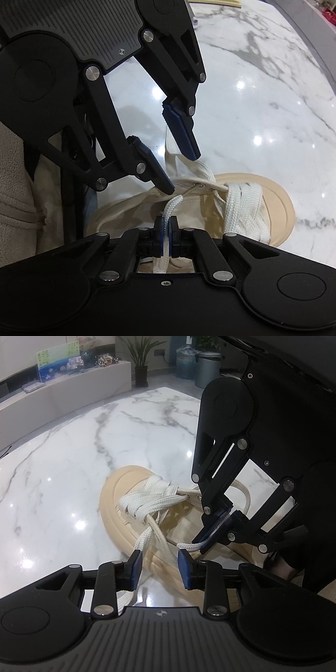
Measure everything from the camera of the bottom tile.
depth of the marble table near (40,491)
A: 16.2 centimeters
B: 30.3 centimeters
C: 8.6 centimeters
B: 30.3 centimeters
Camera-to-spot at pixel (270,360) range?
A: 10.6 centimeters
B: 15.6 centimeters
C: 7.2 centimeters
C: 7.2 centimeters
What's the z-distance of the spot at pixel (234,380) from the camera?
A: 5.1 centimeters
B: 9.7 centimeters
B: 9.7 centimeters
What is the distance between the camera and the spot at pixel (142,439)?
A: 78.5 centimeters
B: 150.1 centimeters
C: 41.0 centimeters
C: 41.0 centimeters
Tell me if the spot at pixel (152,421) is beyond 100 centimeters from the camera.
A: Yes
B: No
B: No
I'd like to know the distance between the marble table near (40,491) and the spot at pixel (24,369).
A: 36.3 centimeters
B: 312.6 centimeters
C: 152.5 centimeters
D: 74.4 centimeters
C: 152.5 centimeters
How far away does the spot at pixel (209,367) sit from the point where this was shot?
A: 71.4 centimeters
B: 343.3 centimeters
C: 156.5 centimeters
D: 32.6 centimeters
C: 156.5 centimeters
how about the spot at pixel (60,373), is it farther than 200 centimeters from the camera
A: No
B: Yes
A: No
